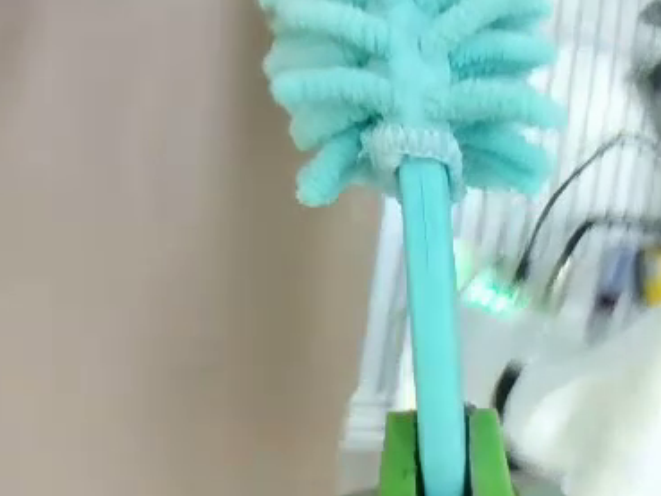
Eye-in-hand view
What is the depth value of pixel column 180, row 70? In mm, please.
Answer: 494 millimeters
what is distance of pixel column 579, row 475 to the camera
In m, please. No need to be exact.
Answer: 0.42 meters
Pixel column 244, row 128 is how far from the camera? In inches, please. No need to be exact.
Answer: 20 inches
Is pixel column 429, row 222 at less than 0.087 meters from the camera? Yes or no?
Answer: no
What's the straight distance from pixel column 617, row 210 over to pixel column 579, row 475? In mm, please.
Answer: 442 millimeters
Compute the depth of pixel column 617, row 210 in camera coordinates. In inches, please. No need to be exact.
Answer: 30 inches
